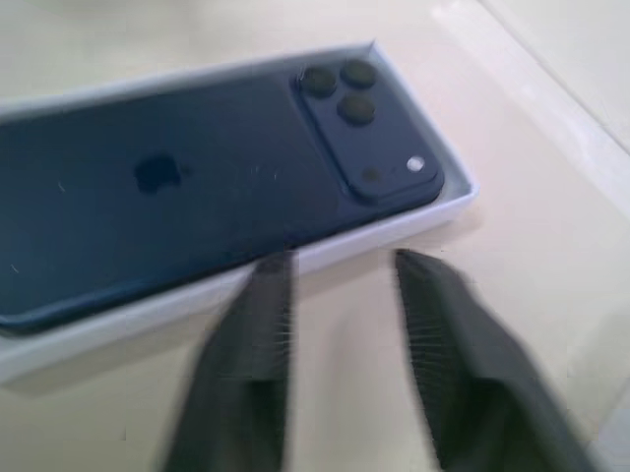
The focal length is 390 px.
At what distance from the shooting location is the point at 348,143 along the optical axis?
0.148 m

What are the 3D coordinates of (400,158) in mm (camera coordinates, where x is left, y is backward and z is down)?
(-34, -147, -29)

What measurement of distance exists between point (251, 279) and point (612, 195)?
0.640ft

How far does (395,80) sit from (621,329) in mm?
143

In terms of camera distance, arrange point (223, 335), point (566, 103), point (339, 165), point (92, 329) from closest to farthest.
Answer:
point (223, 335) < point (92, 329) < point (339, 165) < point (566, 103)

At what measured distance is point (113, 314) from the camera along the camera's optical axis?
4.23 inches

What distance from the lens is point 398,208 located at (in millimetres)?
140

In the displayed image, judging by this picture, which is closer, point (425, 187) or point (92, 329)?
point (92, 329)

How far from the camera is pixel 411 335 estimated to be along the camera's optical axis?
8.7cm

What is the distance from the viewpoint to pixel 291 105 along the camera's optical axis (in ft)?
0.504

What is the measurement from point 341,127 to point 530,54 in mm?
160

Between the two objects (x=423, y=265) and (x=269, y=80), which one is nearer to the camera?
(x=423, y=265)

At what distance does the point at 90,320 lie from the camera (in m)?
0.106

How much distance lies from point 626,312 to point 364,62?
0.492 feet

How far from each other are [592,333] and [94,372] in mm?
176

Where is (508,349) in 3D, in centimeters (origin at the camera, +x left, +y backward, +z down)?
(-3.3, -6.3, 1.9)

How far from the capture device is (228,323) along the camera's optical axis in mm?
69

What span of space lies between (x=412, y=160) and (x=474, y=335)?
0.314ft

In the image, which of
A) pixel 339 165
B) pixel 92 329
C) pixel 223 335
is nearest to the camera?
pixel 223 335

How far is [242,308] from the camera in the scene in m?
0.072

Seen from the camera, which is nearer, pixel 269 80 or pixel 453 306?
pixel 453 306

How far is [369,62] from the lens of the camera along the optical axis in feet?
0.552

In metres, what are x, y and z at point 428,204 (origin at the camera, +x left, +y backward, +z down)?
(-0.046, -0.149, -0.012)
